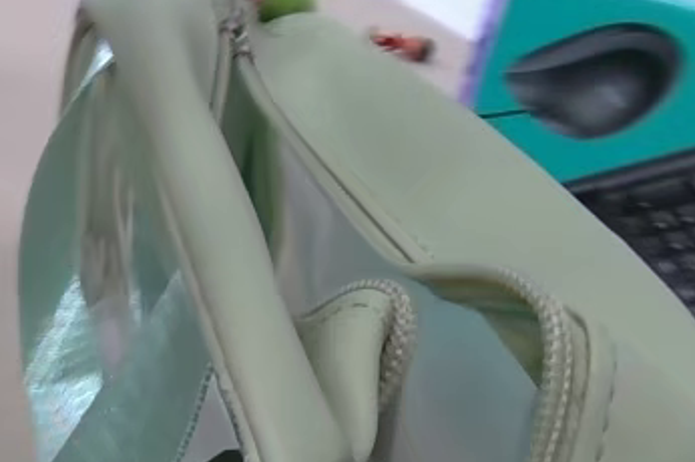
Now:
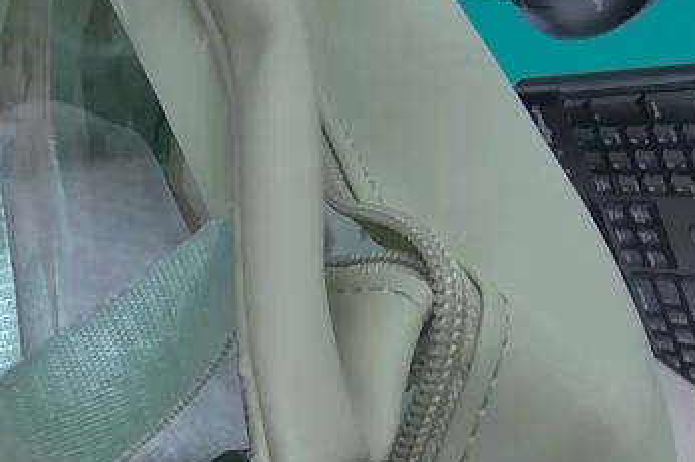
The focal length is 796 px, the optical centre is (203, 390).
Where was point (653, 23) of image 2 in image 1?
[679, 107]
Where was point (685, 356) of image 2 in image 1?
out of view
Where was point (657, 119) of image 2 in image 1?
out of view
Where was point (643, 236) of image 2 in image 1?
out of view
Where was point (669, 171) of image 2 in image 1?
out of view
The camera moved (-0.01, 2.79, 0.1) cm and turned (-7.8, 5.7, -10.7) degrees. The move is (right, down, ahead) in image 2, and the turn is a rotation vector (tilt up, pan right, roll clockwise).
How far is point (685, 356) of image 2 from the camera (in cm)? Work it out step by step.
Match in image 1: out of view, so can't triangulate
Estimated depth: about 38.7 cm
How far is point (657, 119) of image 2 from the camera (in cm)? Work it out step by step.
Match in image 1: out of view, so can't triangulate
Estimated depth: about 34.9 cm
